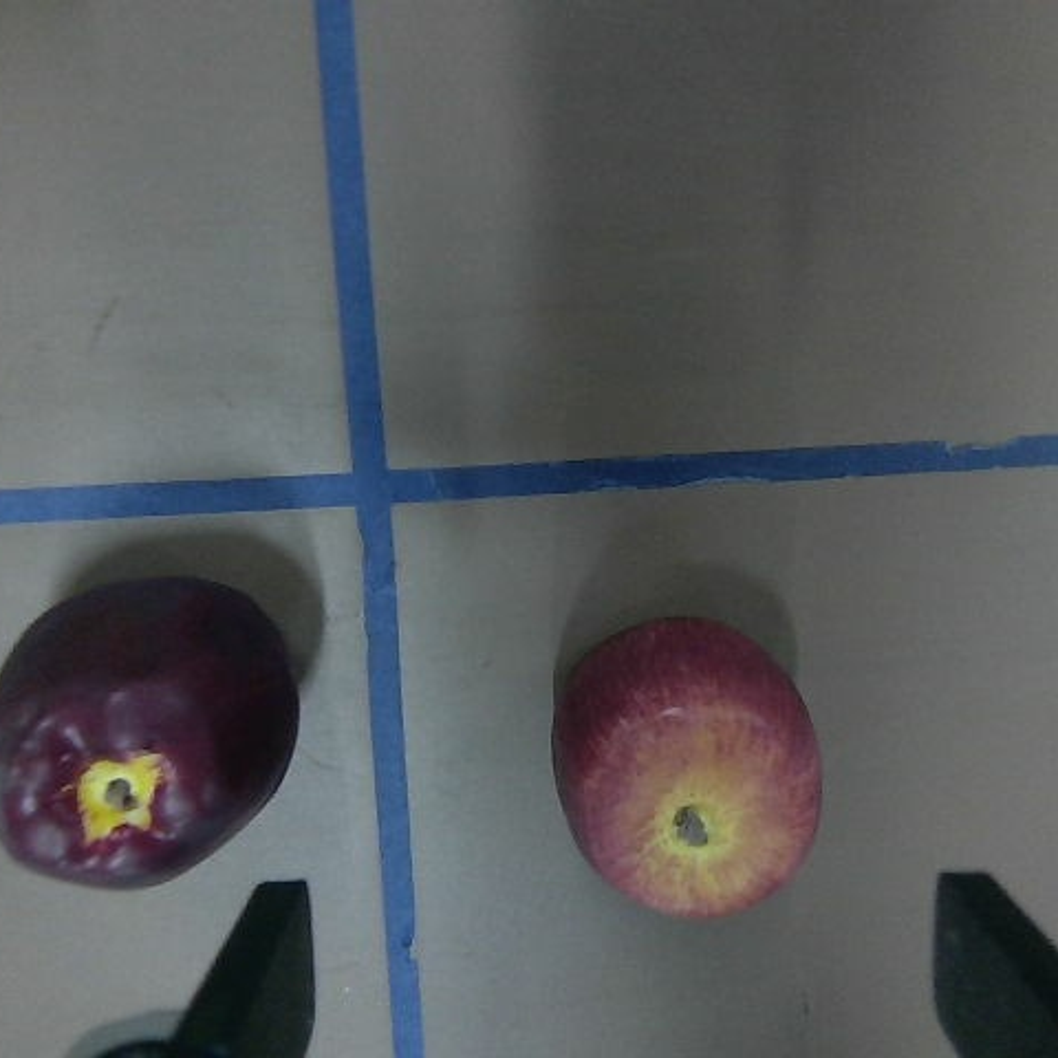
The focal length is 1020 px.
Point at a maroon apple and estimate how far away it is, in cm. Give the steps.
Location: (137, 739)
Opposite edges: (137, 580), (137, 884)
Size in the image = 884 - 580 = 304 px
True size ~ 7.5 cm
Distance = focal length * true size / size in the image = 1020 * 7.5 / 304 = 25.2 cm
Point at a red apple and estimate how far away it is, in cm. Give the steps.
Location: (686, 754)
Opposite edges: (641, 627), (736, 912)
Size in the image = sqrt((736 - 641)**2 + (912 - 627)**2) = 300 px
True size ~ 8.1 cm
Distance = focal length * true size / size in the image = 1020 * 8.1 / 300 = 27.5 cm
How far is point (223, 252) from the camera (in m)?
0.279
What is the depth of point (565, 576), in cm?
31.3
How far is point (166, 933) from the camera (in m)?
0.328
